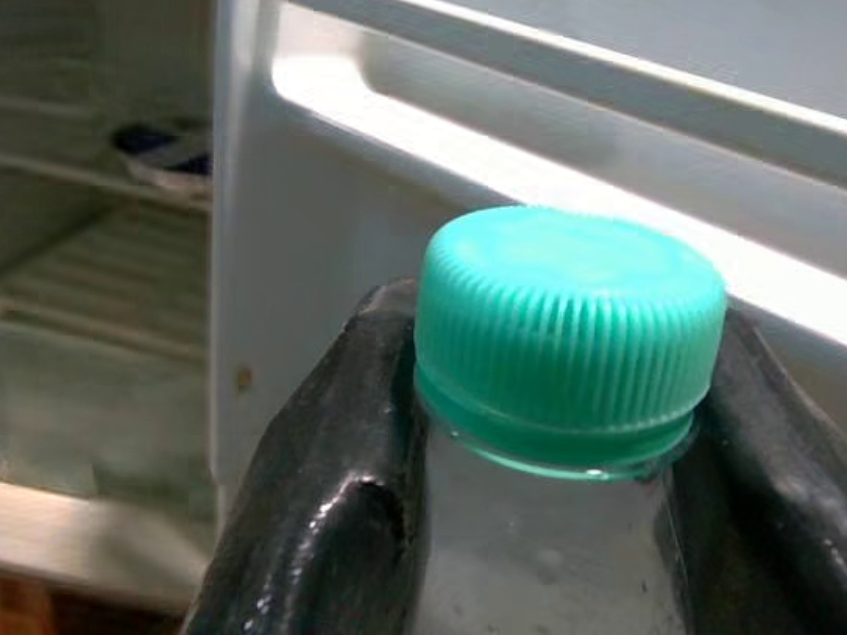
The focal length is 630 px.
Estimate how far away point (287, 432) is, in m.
0.063
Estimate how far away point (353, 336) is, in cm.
7.3
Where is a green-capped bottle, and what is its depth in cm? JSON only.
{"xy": [567, 329], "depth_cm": 5.7}
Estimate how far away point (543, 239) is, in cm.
7.0
